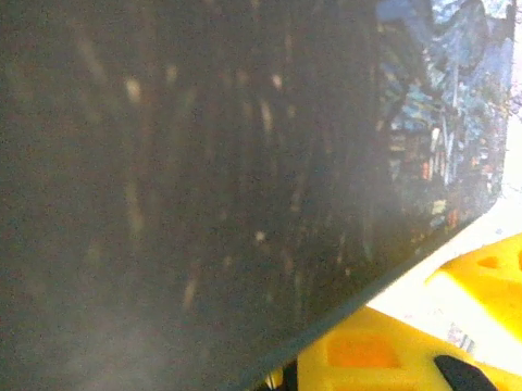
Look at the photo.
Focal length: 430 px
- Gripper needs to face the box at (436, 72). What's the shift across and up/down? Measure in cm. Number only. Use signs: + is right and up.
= [2.8, 5.2]
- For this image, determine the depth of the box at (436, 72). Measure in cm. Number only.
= 7.4
